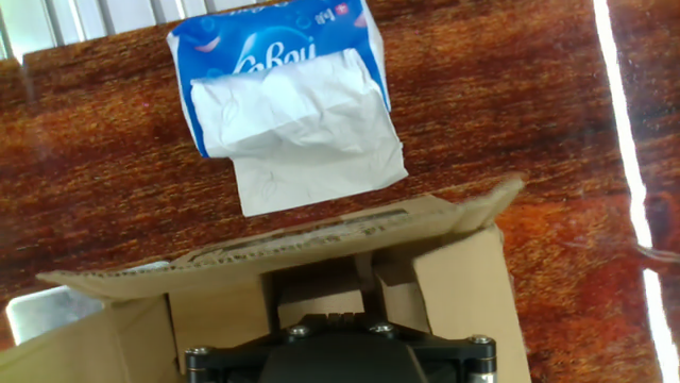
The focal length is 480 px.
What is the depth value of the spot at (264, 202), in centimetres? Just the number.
39.1

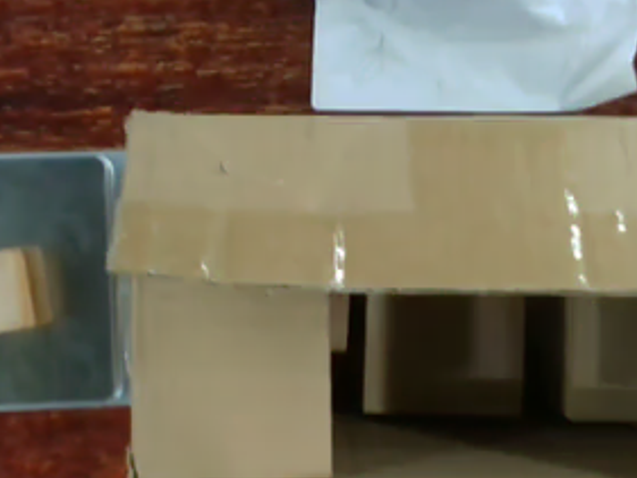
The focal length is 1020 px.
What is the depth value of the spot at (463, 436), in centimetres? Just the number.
36.4

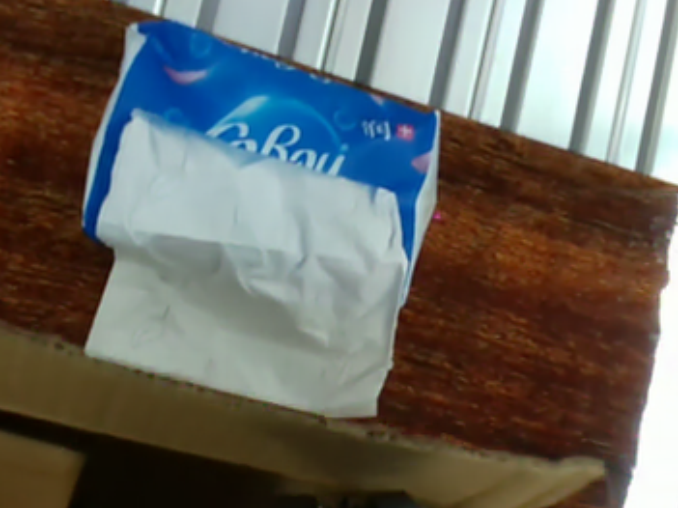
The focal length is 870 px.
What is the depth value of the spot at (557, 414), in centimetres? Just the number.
44.9

